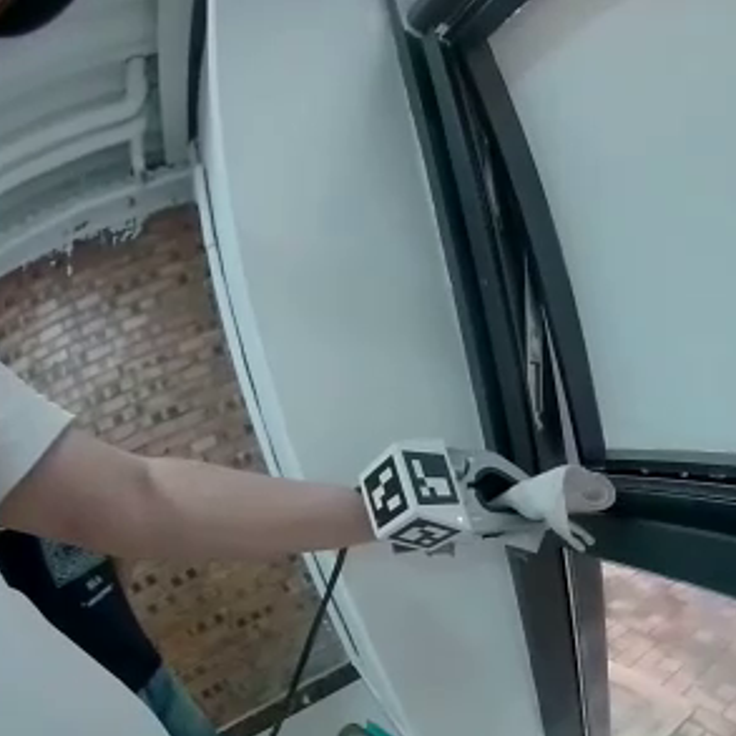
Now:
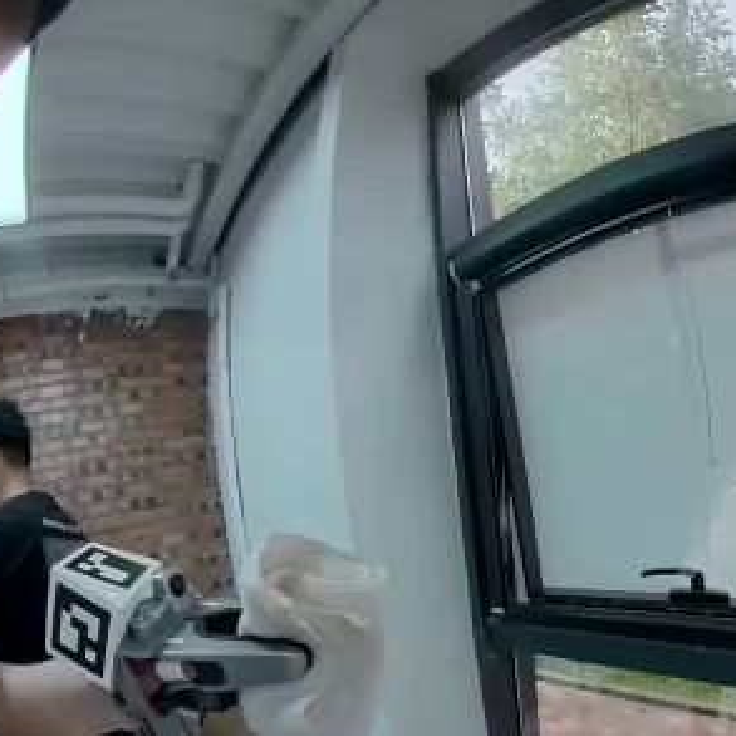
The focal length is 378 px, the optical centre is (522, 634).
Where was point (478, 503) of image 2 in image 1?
[488, 322]
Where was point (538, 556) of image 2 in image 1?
[597, 407]
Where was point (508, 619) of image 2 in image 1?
hidden
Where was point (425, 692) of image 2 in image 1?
[432, 605]
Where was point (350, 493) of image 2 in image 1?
[274, 337]
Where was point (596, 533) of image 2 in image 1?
[685, 355]
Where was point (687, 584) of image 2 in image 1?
out of view
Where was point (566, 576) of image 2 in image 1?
[639, 430]
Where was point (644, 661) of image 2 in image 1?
out of view
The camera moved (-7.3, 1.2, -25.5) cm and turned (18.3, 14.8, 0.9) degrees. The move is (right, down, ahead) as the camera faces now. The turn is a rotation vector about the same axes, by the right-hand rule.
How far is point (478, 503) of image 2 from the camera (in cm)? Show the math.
Same point in image 1: (488, 322)
Lens distortion: too large to triangulate
Depth by eye: about 72.8 cm
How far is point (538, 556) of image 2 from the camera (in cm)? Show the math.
Same point in image 1: (597, 407)
Lens distortion: too large to triangulate
Depth by eye: about 83.2 cm
